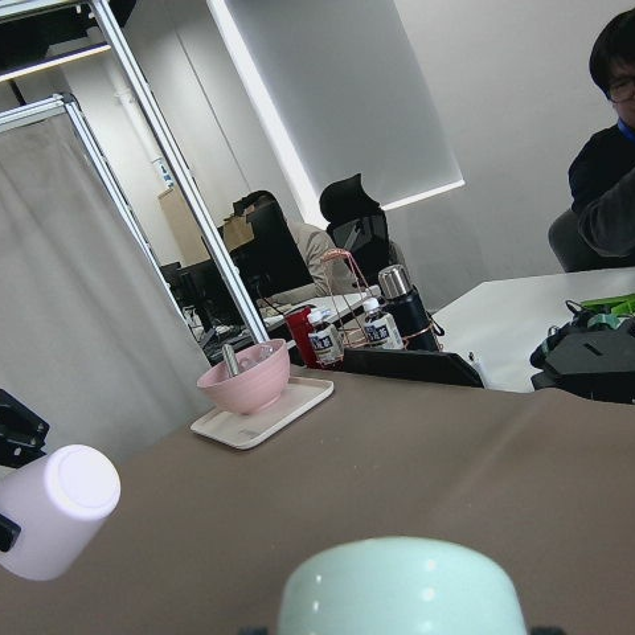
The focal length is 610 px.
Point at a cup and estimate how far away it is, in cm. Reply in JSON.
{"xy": [394, 585], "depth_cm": 13.1}
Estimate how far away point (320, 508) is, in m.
0.763
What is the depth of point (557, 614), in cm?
46.1
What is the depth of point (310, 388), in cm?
122.4
